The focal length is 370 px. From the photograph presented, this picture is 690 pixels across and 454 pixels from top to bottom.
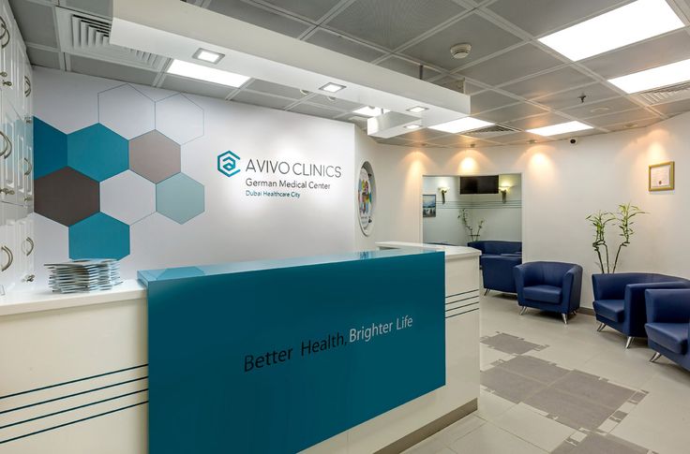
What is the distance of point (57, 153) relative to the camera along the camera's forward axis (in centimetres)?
354

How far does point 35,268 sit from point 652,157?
322 inches

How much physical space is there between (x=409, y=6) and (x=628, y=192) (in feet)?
18.8

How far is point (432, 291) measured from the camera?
9.41 feet

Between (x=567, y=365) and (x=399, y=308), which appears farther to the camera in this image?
(x=567, y=365)

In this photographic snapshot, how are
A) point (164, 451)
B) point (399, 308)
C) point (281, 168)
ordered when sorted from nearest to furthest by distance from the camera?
point (164, 451), point (399, 308), point (281, 168)

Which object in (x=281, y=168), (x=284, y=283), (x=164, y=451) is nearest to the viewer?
(x=164, y=451)

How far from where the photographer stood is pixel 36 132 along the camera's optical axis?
11.2 ft

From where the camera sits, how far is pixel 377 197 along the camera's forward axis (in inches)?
265

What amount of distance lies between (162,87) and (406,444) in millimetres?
4177

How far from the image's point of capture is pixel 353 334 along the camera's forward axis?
7.78 feet

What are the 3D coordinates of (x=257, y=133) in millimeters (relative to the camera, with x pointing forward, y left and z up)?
(4719, 1119, 1196)

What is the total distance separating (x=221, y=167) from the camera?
445cm

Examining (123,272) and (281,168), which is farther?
(281,168)

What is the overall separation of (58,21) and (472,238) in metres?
11.2

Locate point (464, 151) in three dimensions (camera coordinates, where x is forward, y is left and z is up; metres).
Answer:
(7.75, -2.50, 1.59)

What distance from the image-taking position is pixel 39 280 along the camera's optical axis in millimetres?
3416

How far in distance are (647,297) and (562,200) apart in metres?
3.00

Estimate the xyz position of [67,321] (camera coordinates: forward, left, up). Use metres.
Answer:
(1.49, 1.12, -0.38)

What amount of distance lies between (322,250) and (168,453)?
3742mm

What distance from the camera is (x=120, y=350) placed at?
1.61m

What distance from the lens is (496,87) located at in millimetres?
4078
